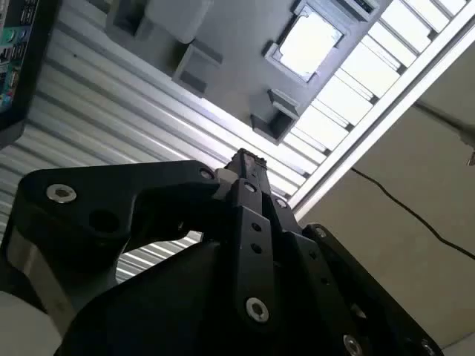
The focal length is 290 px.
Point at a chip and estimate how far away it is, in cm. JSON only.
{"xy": [311, 46], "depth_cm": 28.1}
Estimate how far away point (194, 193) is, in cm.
10.5
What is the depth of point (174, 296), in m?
0.065
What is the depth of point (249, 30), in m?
0.287
